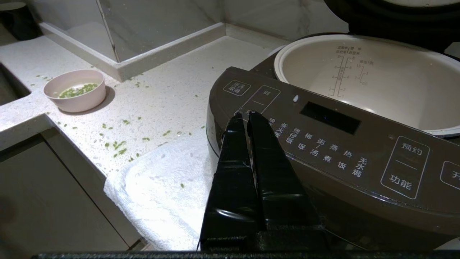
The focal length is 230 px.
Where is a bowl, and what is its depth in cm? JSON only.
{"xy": [74, 79], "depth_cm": 53.7}
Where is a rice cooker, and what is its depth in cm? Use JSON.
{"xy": [353, 92], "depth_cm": 41.0}
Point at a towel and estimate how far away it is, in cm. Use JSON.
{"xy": [157, 190], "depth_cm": 35.3}
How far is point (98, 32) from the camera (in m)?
0.55
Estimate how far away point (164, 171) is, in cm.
37.9
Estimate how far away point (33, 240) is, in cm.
63.7
